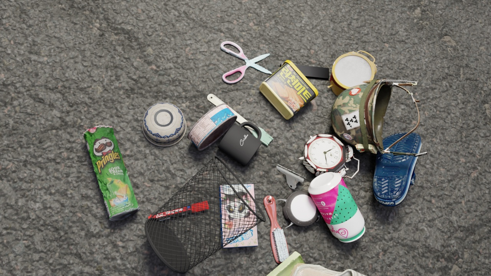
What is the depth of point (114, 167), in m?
0.80
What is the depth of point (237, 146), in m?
0.88
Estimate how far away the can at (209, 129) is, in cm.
88.5
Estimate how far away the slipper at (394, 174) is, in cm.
96.2
